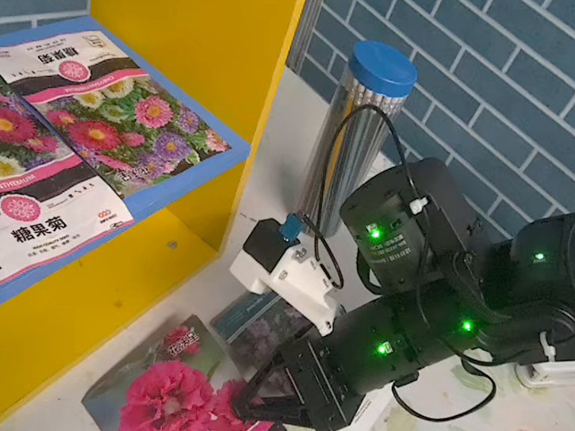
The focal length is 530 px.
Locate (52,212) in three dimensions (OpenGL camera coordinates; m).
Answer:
(-0.148, 0.000, -0.347)

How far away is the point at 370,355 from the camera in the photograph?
1.131 feet

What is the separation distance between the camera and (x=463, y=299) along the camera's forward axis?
306mm

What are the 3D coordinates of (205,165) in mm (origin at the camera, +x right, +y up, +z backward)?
(-63, 34, -426)

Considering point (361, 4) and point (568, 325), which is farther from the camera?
point (361, 4)

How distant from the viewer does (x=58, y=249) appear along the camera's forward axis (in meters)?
0.331

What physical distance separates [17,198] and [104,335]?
0.151 meters

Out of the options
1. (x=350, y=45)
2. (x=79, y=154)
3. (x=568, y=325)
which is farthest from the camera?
(x=350, y=45)

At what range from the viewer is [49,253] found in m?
0.327

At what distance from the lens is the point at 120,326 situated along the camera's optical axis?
1.521ft

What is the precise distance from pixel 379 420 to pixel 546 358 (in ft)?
0.811

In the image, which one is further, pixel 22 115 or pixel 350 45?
pixel 350 45

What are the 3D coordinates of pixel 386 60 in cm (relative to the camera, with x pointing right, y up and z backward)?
(9.7, 13.8, -52.4)

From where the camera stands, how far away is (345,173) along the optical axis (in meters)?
0.577

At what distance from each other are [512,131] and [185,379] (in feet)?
1.716

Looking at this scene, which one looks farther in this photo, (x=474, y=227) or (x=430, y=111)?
(x=430, y=111)

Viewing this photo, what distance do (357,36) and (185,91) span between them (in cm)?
42.6

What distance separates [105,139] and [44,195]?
6.9cm

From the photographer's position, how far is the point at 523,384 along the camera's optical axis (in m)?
0.579

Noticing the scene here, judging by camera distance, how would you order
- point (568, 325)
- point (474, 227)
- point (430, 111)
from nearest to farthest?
point (568, 325) < point (474, 227) < point (430, 111)

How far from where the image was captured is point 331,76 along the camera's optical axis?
2.919 feet

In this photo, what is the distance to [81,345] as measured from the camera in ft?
1.442

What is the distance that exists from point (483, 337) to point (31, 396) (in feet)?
1.082
